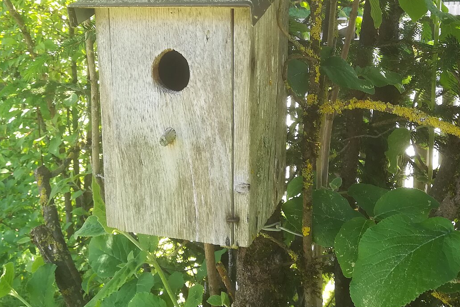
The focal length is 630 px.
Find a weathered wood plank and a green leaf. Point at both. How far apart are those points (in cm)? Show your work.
Weathered wood plank: pixel (258, 121), depth ≈ 61.3 cm
Green leaf: pixel (403, 262), depth ≈ 47.6 cm
Gap in the image plane ≈ 14.4 cm
Depth gap = 61.3 − 47.6 = 13.7 cm
Distance = √(gap in the image plane² + depth gap²) = √(14.4² + 13.7²) = 19.9 cm
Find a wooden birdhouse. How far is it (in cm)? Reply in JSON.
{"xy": [192, 95], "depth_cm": 60.2}
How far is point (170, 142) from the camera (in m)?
0.614
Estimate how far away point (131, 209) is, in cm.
64.4
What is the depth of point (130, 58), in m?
0.623
